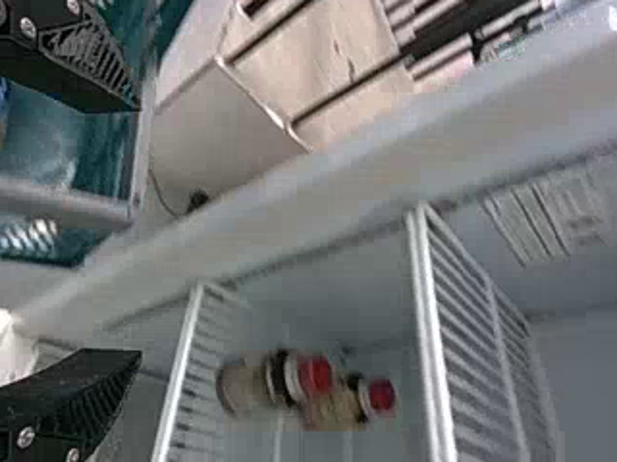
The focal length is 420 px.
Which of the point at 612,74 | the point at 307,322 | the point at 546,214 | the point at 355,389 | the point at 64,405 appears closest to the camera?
the point at 64,405

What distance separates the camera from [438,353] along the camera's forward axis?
0.901 ft

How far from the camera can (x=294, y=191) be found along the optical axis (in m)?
0.383

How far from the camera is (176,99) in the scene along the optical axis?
123.3 centimetres

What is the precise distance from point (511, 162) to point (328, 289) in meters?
0.263

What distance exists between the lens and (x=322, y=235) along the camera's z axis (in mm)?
427

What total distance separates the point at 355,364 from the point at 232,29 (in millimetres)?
1039

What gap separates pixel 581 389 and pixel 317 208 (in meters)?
0.396

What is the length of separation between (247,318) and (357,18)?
2.390 meters

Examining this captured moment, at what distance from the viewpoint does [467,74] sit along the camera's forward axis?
304 millimetres

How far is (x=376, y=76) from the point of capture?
4.096ft

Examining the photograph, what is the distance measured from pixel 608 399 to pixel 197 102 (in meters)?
1.159

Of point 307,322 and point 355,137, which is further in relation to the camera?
point 307,322

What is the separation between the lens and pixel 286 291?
1.726ft

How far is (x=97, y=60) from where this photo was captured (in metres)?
0.146

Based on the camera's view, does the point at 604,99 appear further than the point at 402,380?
No

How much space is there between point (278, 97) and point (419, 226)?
3.656ft

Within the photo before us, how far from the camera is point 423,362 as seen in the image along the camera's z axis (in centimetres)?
27.3

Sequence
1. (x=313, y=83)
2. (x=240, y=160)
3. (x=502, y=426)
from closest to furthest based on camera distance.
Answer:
(x=502, y=426)
(x=240, y=160)
(x=313, y=83)

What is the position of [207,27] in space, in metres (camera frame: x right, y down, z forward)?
(-0.329, -0.659, 1.333)

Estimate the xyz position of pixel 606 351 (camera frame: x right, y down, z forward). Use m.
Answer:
(0.355, 0.144, 0.512)

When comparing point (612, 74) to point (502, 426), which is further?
point (502, 426)

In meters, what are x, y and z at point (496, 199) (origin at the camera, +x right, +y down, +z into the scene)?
(0.161, -0.027, 0.365)
